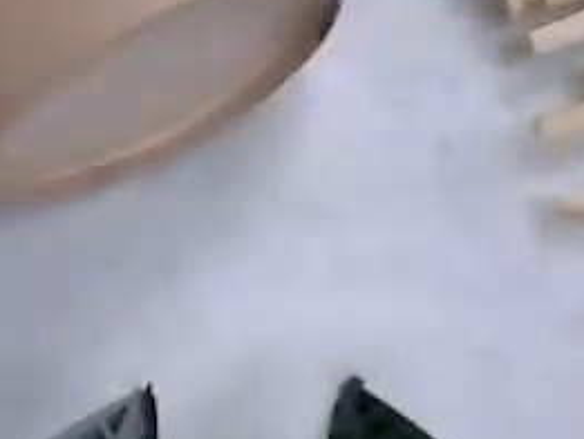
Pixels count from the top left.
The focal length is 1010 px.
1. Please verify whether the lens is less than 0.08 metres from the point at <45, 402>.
no
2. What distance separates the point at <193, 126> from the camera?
0.146 metres
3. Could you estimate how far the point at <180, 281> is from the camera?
0.150 metres
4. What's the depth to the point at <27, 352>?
0.151 metres
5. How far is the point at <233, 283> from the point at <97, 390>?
0.026 metres
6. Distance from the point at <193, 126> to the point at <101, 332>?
0.034 metres
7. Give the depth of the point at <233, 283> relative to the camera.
0.149 metres
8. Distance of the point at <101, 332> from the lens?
0.150 metres
